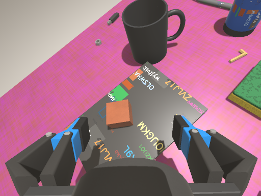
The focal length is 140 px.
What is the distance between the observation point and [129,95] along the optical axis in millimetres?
275

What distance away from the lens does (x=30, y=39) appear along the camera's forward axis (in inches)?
71.87

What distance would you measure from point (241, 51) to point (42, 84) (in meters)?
0.486

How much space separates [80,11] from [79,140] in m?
2.212

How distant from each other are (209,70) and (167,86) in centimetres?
10.3

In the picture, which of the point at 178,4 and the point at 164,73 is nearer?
the point at 164,73

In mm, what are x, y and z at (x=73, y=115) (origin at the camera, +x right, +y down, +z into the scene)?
(-130, 40, 310)

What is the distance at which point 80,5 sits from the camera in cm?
190.8

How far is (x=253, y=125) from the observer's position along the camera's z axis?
223mm

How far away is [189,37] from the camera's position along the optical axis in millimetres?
331

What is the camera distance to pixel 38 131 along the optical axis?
0.314 metres

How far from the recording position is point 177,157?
0.748 feet

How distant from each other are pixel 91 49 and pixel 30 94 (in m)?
0.208

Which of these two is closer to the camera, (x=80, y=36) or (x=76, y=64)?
(x=76, y=64)

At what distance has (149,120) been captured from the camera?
244mm

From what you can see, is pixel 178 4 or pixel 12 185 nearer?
pixel 12 185

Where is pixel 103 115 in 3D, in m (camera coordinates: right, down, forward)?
(-0.053, 0.034, 0.269)
